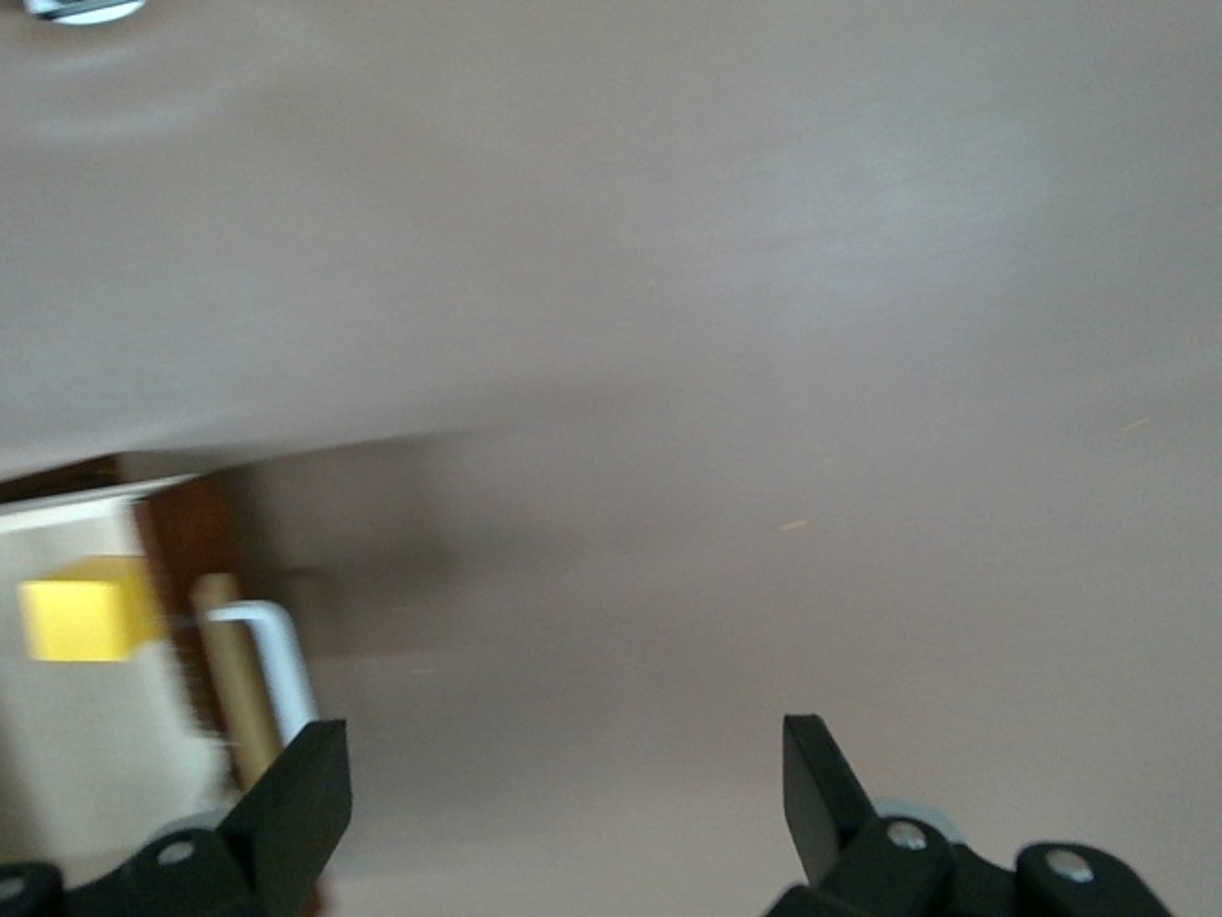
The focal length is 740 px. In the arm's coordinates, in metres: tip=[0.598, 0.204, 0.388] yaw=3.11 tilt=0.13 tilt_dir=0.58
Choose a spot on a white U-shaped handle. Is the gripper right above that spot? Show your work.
White U-shaped handle: at (270, 621)
Spot straight below the gripper: (651, 442)
Gap right in the picture ≈ -0.220 m
Gap up in the picture ≈ -0.085 m
Picture right, in the arm's axes = (cos(yaw), sin(yaw)) = (cos(3.11), sin(3.11)) = (-1.000, 0.032)
Picture up, in the arm's axes = (-sin(yaw), cos(yaw)) = (-0.032, -1.000)
Move = gap right * picture right + gap up * picture up = -0.220 * (-1.000, 0.032) + (-0.085) * (-0.032, -1.000) = (0.223, 0.078) m
Goal = tip + move = (0.598, 0.204) + (0.223, 0.078) = (0.821, 0.282) m
Distance to move = sqrt(0.223^2 + 0.078^2) = 0.236 m
Lined up (within 0.02 m)? 0.236 >= 0.02, so no
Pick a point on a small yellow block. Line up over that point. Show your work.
Small yellow block: at (90, 610)
Spot straight below the gripper: (651, 442)
Gap right in the picture ≈ -0.312 m
Gap up in the picture ≈ -0.070 m
Picture right, in the arm's axes = (cos(yaw), sin(yaw)) = (cos(3.11), sin(3.11)) = (-1.000, 0.032)
Picture up, in the arm's axes = (-sin(yaw), cos(yaw)) = (-0.032, -1.000)
Move = gap right * picture right + gap up * picture up = -0.312 * (-1.000, 0.032) + (-0.070) * (-0.032, -1.000) = (0.314, 0.060) m
Goal = tip + move = (0.598, 0.204) + (0.314, 0.060) = (0.912, 0.264) m
Distance to move = sqrt(0.314^2 + 0.060^2) = 0.320 m
Lined up already (within 0.02 m)? 0.320 >= 0.02, so no
